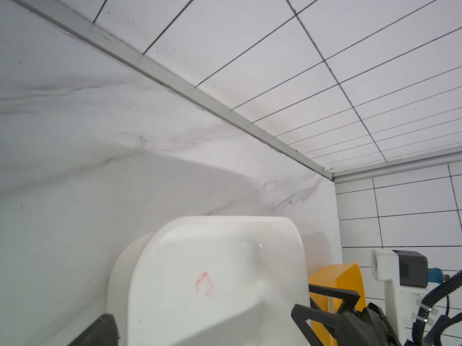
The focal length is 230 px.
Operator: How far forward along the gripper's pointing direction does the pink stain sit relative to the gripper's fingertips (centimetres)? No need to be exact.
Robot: 12 cm
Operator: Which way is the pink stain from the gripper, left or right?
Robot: left
